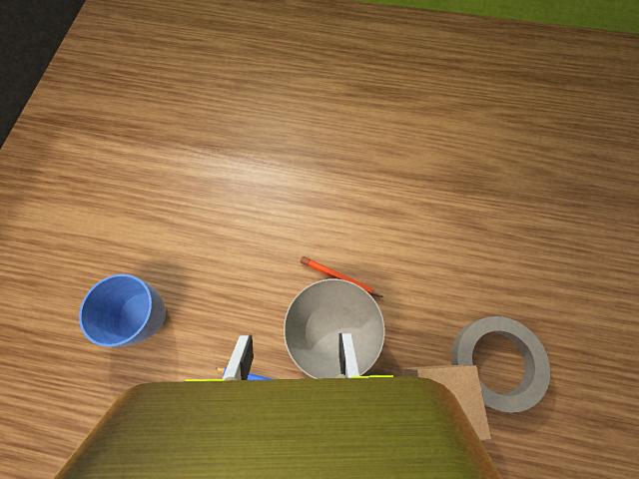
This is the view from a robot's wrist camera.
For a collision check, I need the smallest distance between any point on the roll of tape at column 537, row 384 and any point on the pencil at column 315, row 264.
10.7 centimetres

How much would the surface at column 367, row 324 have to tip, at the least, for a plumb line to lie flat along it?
33°

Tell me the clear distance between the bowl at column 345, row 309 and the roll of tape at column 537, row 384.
10.1 centimetres

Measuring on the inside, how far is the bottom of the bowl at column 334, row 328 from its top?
5.0 centimetres

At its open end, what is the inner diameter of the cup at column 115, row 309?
8.1 centimetres

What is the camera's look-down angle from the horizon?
71°

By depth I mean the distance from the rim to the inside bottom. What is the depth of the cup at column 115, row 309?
6.2 centimetres

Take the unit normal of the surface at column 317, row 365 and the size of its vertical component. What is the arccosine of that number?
59°

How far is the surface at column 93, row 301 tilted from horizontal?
87°

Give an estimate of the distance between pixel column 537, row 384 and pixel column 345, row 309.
24.6 centimetres

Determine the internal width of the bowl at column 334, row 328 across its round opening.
11.7 centimetres

